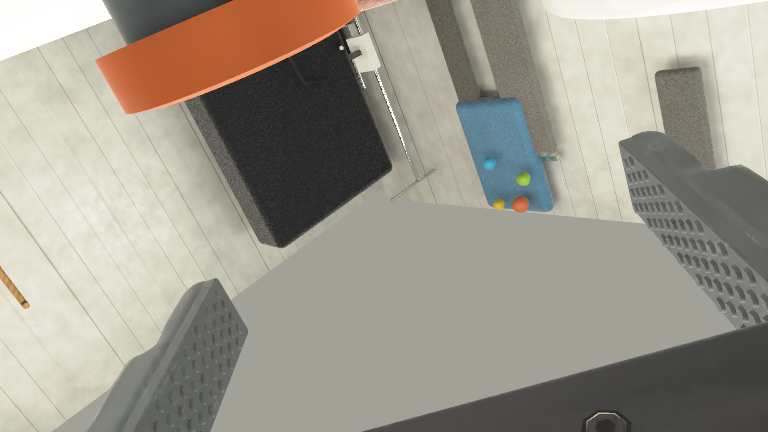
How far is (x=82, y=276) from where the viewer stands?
3.668 m

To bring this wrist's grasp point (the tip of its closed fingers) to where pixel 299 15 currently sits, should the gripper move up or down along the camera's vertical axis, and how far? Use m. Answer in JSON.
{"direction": "up", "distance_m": 0.071}

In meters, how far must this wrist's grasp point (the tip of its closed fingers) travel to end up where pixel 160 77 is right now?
0.096

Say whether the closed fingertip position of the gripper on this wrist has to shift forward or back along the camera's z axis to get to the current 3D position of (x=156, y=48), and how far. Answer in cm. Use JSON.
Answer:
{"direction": "forward", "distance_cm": 2.0}

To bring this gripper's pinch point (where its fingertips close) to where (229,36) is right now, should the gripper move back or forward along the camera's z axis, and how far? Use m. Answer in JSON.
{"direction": "forward", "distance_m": 0.019}

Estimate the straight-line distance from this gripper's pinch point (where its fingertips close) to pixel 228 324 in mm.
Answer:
56

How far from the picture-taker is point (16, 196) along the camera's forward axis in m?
3.404

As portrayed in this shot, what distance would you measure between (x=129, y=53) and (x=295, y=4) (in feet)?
0.175

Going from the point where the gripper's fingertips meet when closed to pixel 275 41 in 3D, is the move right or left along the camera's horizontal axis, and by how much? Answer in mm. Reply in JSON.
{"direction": "left", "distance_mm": 42}

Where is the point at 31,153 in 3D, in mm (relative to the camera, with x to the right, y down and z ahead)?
(-2086, -370, 3434)

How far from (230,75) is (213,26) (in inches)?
0.58

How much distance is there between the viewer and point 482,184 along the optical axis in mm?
3789

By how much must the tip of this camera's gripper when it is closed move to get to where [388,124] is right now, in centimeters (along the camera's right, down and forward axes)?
(2.5, -69.4, 419.8)

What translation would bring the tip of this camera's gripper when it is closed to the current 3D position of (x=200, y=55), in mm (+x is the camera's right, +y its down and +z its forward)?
(-64, -56, 20)

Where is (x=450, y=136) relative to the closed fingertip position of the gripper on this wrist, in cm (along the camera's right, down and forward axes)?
(44.3, -54.8, 379.1)

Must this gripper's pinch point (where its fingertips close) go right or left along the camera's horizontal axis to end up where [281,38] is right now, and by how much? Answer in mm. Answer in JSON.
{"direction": "left", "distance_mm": 41}

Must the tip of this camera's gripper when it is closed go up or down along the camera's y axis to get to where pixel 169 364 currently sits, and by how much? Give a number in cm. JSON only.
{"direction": "down", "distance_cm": 2.5}

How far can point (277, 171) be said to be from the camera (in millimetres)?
3760

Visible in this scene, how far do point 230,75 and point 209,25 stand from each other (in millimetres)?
15

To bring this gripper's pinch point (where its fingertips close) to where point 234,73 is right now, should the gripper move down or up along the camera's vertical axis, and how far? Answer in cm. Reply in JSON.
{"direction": "up", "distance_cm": 5.1}
